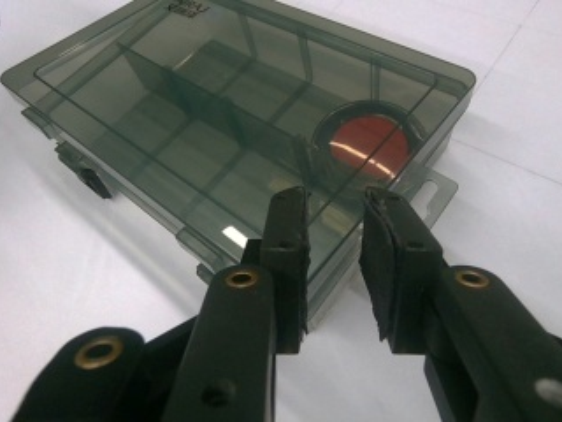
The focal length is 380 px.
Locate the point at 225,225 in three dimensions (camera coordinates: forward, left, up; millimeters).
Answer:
(205, 29, -8)

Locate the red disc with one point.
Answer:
[367,146]

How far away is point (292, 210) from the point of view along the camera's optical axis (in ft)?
0.284

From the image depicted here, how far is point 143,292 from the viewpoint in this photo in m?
0.197

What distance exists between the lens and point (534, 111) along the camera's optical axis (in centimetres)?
20.0

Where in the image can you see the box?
[223, 97]

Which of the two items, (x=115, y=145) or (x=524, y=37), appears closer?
(x=115, y=145)

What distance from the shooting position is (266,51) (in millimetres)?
250

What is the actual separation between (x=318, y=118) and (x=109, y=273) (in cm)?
14.4

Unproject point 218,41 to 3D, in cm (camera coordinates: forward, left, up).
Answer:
(27.5, 4.4, 12.1)

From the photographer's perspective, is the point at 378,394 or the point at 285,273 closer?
the point at 285,273

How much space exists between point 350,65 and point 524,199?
11.3 cm

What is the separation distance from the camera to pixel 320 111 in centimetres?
22.7

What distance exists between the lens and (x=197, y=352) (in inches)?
2.04

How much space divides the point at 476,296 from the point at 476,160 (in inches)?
6.08

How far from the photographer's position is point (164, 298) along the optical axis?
193 mm

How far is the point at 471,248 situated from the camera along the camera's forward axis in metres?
0.173

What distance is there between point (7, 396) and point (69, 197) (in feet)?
0.355

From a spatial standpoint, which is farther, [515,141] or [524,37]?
[524,37]
